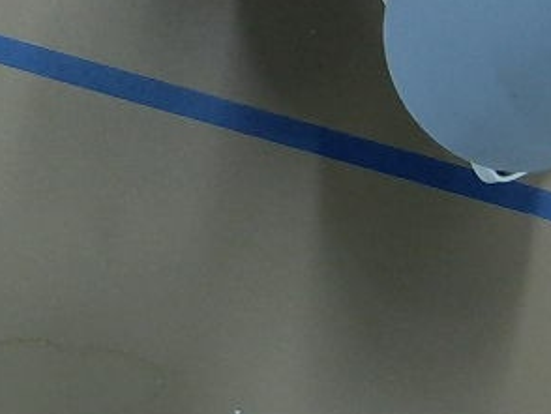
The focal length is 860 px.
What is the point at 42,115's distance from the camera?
298 mm

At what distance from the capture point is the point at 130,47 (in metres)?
0.30

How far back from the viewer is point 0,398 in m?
0.30

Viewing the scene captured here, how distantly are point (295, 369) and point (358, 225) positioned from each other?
54 mm

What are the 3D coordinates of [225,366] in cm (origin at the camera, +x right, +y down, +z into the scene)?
(-1.7, 5.4, 30.5)

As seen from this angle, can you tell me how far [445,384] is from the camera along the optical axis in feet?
1.03

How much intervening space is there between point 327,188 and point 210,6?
3.03 inches

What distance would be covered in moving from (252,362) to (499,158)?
115 mm

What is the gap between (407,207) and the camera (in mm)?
312

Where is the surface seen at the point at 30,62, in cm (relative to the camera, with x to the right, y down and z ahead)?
(-8.6, -5.1, 29.7)

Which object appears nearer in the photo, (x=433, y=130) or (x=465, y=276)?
(x=433, y=130)

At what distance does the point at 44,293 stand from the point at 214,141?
79mm

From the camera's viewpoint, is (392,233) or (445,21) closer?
(445,21)

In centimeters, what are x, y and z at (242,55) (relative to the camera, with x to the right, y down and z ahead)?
(-1.2, -5.4, 30.6)

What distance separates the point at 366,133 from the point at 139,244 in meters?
0.09

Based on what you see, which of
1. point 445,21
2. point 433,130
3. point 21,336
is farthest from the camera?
point 21,336

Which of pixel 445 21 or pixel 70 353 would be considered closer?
pixel 445 21

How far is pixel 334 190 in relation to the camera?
309mm

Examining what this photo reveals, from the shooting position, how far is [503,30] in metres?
0.20

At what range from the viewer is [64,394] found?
0.979 feet

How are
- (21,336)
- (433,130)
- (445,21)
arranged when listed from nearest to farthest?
(445,21), (433,130), (21,336)

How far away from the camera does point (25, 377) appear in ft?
0.97
